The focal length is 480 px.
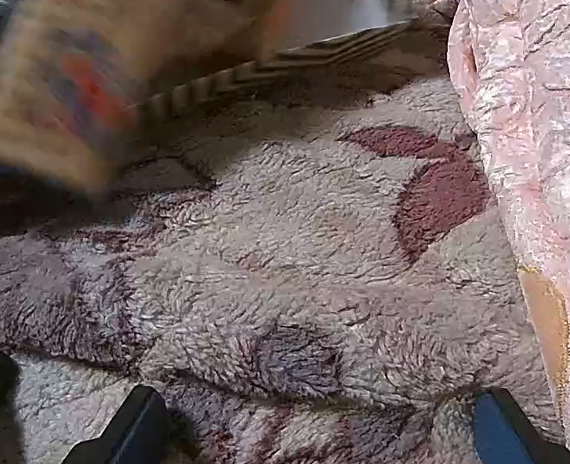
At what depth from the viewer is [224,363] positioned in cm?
11.4

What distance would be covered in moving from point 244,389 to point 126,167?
0.123 metres

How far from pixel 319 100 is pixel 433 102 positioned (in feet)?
0.173

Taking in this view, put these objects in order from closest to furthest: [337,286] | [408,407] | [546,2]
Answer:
[408,407] → [337,286] → [546,2]

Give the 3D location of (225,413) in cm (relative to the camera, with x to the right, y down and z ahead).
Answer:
(-1.5, 4.5, 11.4)

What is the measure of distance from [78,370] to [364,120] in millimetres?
150

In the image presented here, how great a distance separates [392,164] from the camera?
179 millimetres

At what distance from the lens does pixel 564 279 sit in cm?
10.6

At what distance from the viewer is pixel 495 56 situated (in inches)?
7.49

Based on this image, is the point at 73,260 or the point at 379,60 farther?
the point at 379,60

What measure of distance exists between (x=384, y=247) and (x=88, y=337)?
0.092 metres

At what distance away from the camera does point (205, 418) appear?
11.3 centimetres

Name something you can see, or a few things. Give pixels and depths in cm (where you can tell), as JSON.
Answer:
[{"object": "fleece blanket", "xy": [246, 252], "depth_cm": 15.0}, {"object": "tan packet", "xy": [89, 56]}]

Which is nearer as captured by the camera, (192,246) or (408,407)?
(408,407)

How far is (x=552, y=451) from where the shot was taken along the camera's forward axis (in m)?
0.076

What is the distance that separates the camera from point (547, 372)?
100 mm

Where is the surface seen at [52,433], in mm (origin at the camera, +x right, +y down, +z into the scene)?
(-65, 54, 114)

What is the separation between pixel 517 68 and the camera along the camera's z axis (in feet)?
0.583
